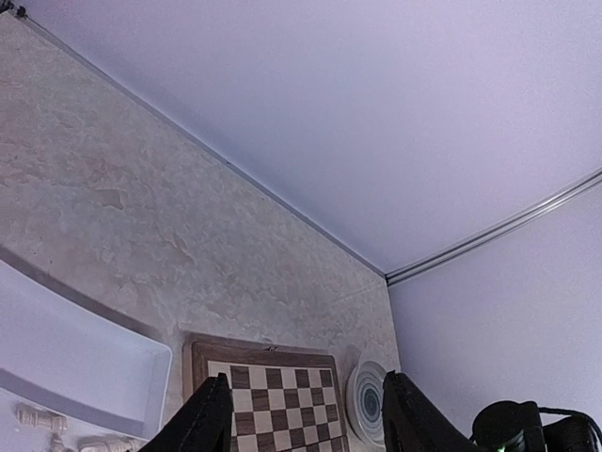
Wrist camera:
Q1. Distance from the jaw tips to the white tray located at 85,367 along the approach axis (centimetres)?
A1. 11.0 cm

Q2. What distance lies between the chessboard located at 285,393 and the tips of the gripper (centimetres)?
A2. 38.1 cm

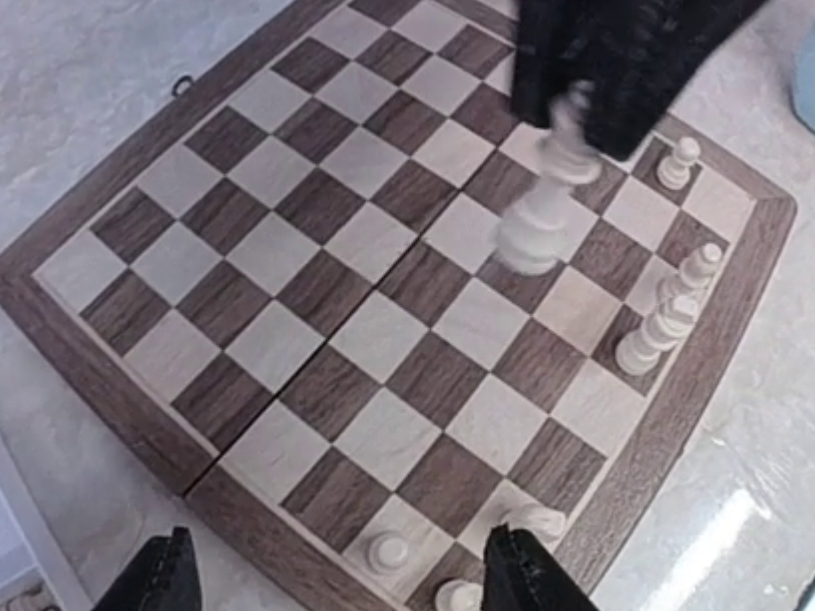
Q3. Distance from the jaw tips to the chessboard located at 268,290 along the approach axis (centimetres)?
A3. 18.7 cm

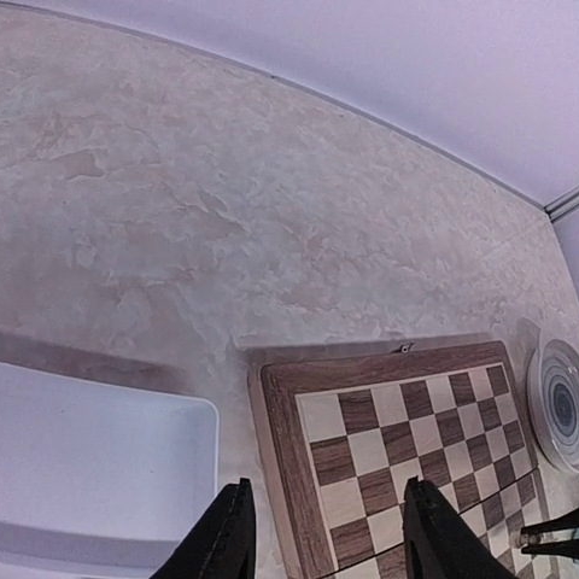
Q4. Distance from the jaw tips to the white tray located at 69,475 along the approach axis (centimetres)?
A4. 6.7 cm

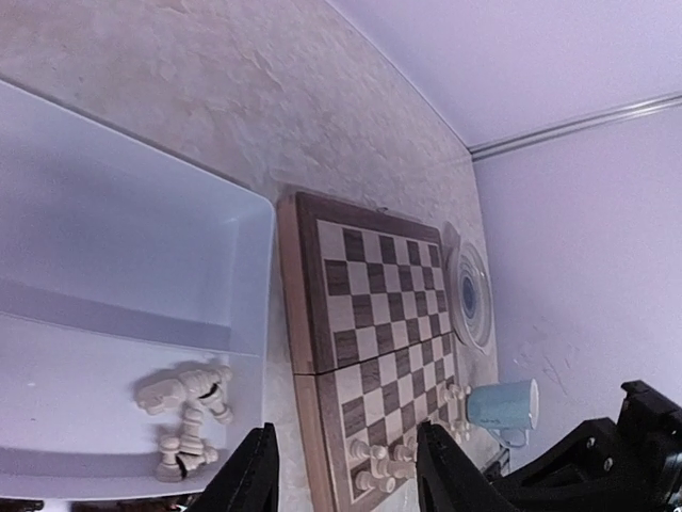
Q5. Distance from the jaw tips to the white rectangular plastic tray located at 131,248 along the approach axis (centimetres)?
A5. 11.8 cm

